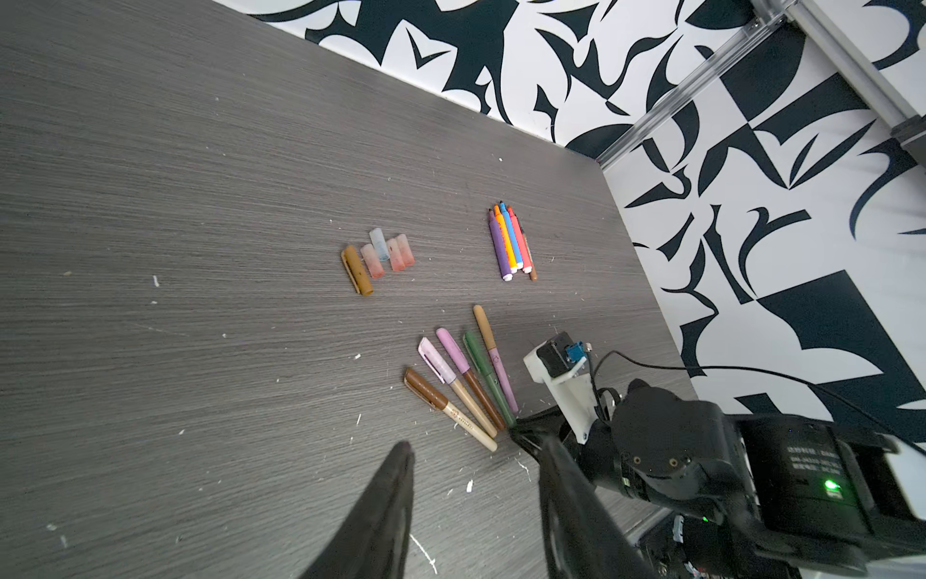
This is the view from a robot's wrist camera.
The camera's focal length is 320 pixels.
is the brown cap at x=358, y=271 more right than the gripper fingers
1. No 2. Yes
1.
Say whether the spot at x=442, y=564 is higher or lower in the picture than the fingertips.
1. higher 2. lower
2.
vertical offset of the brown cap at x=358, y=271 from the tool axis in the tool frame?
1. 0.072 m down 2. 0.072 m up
1.
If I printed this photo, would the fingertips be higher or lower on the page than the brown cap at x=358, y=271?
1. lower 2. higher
1.
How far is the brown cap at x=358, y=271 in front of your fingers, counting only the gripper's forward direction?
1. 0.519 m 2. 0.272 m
2.
